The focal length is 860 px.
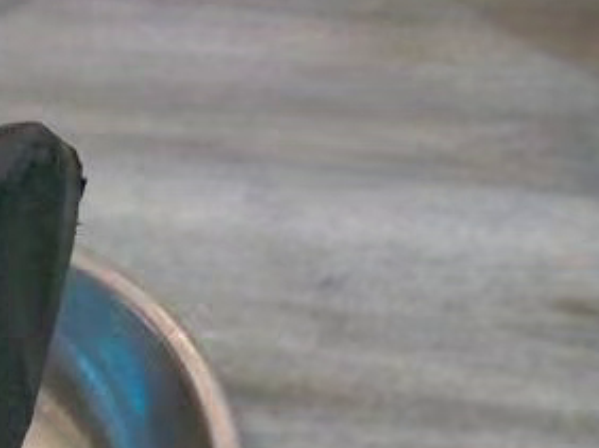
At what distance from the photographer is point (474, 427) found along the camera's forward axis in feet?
0.608

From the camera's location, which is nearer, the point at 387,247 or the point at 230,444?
the point at 230,444

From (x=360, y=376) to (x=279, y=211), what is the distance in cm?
7.0

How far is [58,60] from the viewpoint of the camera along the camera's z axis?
1.083ft

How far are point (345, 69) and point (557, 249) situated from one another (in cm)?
13.3

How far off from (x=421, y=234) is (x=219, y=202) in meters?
0.059

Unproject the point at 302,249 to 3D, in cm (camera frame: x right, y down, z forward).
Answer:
(0.1, 0.6, 23.5)

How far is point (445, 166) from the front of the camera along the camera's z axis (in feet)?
0.923

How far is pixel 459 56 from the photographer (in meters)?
0.363

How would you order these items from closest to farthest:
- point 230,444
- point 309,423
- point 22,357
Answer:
point 22,357
point 230,444
point 309,423

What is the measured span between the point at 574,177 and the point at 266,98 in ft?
0.363

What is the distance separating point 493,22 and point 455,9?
2.1 centimetres

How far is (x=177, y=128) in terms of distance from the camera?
11.42 inches

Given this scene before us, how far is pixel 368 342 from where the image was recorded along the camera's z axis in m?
0.206

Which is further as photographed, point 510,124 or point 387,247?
point 510,124

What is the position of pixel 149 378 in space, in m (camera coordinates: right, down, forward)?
(-0.027, 0.027, 0.157)

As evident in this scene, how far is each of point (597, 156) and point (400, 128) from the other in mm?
67

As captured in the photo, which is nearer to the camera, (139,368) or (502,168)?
(139,368)

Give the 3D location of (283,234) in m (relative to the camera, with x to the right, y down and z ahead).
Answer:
(-0.004, 0.003, 0.241)

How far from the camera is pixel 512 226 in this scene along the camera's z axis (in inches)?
9.95

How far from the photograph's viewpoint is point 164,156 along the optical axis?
0.897 feet

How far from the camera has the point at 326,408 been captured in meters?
0.187

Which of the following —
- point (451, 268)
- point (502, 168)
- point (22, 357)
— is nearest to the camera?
point (22, 357)
